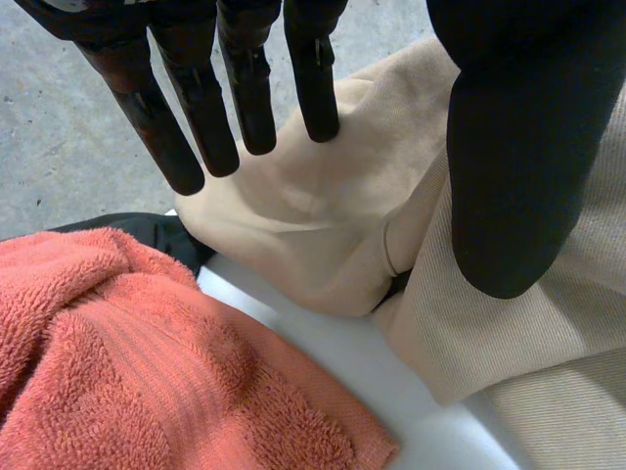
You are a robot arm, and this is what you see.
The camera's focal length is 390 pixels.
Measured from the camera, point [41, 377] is 5 inches away.
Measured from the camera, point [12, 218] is 18 inches away.
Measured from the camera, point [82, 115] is 19 inches away.
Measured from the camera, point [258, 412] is 7 inches away.
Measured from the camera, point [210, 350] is 7 inches away.
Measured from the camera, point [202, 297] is 9 inches away.
